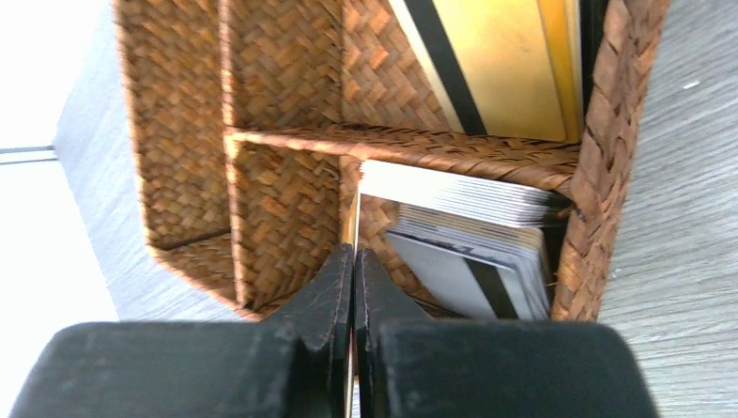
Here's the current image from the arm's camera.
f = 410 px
How much farther the surface at 183,265 is than the surface at 681,244 from the camera: 103 mm.
Measured from the camera, the surface at 406,13 is 155 mm away.
Along the camera's viewing axis, the surface at 725,135 is 142 mm out.
The picture puts the surface at 99,30 at a depth of 428 mm.
